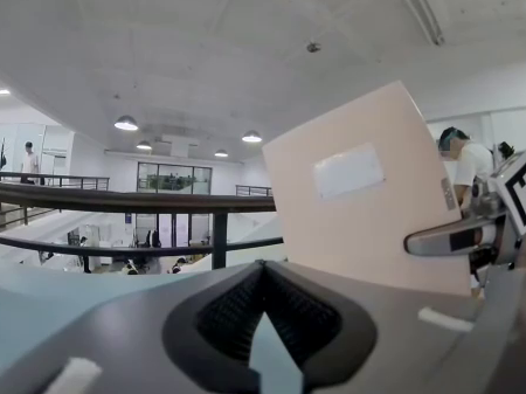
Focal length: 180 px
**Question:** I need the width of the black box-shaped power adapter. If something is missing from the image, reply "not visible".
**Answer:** not visible

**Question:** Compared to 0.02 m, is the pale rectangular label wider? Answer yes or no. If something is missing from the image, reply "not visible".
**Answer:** yes

